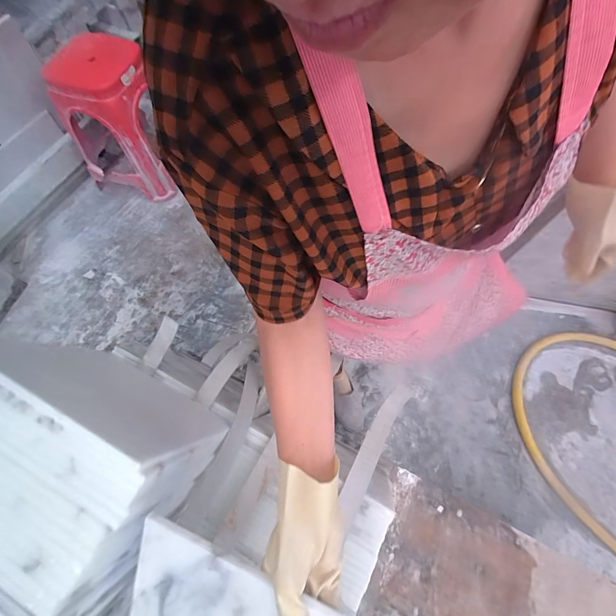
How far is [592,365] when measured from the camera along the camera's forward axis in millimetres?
1220

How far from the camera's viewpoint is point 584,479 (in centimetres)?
109.0

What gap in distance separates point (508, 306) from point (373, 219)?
590mm

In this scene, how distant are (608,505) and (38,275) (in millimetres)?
2167

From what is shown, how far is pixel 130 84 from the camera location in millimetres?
1253

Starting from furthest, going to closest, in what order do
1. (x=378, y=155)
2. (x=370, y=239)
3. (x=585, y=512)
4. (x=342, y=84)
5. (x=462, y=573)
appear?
(x=585, y=512) → (x=462, y=573) → (x=370, y=239) → (x=378, y=155) → (x=342, y=84)

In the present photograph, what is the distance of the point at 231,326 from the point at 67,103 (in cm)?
104.0

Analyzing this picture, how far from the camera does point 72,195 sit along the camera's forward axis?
5.054ft

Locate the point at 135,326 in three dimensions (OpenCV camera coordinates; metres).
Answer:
(-0.647, 0.069, 1.290)

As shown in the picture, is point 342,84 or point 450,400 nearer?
point 342,84

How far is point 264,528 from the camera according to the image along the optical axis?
1.907 feet

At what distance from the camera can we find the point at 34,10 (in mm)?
1806

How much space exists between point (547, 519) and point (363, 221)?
1274mm

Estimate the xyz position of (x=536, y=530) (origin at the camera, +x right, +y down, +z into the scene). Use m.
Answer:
(0.679, 0.661, 1.027)

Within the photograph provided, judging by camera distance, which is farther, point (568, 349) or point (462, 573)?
point (568, 349)

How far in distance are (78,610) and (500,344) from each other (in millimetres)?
1325

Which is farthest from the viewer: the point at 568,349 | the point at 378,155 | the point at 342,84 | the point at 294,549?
the point at 568,349

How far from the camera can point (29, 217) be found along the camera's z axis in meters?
1.401

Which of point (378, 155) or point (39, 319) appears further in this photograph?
point (39, 319)

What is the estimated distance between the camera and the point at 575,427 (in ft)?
3.703

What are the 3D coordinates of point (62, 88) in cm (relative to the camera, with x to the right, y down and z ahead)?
(-81.7, -73.2, 115.0)

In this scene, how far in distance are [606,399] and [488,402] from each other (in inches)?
15.74

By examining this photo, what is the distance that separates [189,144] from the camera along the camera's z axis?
0.608ft
